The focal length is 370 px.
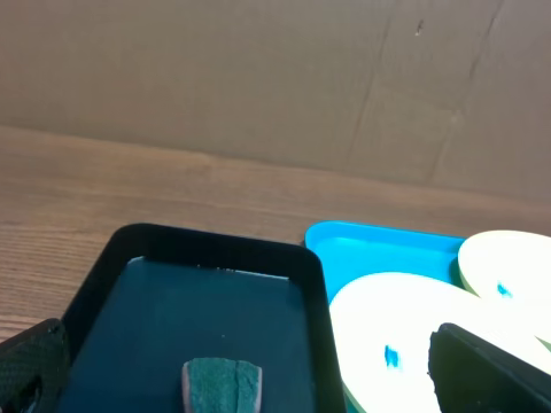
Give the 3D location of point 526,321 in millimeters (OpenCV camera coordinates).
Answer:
(239, 110, 369)

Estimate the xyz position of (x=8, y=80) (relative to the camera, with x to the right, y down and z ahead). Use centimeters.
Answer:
(-41.8, -19.7, 55.3)

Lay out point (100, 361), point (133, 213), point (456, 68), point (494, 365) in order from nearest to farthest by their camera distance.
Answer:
1. point (494, 365)
2. point (100, 361)
3. point (133, 213)
4. point (456, 68)

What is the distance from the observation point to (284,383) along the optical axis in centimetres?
26.7

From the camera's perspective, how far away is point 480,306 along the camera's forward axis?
1.138ft

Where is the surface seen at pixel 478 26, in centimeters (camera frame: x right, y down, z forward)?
(28.2, -25.1, 53.6)

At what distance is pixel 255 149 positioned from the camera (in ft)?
2.013

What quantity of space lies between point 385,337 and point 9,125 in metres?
0.645

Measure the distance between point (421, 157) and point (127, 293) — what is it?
0.508 meters

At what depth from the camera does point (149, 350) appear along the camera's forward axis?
0.884 ft

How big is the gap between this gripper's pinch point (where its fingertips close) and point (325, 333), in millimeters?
203

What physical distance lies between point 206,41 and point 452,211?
17.43 inches

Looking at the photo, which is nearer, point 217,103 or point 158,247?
point 158,247

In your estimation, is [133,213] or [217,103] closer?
[133,213]

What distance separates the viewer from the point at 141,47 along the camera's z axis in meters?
0.535

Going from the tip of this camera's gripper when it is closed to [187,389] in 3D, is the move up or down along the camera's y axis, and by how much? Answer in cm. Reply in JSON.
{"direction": "down", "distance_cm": 8.1}

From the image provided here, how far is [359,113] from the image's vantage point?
0.589m

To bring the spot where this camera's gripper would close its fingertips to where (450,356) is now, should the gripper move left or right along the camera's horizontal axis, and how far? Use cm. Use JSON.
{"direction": "right", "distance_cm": 4.8}

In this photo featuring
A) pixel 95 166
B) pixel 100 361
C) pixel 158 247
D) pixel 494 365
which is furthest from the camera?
pixel 95 166

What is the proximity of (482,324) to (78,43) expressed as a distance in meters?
0.616

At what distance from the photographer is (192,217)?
17.29 inches

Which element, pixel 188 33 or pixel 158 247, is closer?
pixel 158 247

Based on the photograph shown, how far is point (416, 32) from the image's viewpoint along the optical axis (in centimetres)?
53.7

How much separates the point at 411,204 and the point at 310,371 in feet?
1.201

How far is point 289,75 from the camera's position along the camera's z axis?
1.834 feet

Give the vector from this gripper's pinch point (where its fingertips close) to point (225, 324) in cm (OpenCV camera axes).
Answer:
(-3.4, 6.3, 20.9)

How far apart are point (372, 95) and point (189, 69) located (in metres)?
0.279
